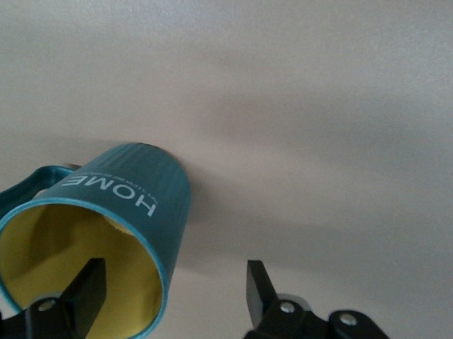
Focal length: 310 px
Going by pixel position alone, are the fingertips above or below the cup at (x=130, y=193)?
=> The fingertips appear below the cup at (x=130, y=193) in the frame.
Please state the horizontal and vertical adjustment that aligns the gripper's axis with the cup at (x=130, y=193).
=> Aiming the tool tip at the cup at (x=130, y=193) without moving forward requires 2 cm left and 5 cm up.
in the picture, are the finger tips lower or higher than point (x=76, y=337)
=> In the picture, the finger tips appear higher than point (x=76, y=337).
